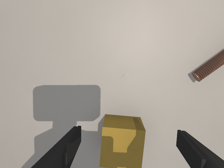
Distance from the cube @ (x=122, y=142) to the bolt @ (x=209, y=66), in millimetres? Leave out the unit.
149
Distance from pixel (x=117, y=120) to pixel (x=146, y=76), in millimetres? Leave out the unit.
75
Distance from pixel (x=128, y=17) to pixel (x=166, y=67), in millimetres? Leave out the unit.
88
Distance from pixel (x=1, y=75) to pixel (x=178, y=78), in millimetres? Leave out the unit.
259
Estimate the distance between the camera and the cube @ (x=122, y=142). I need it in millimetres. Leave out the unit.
225
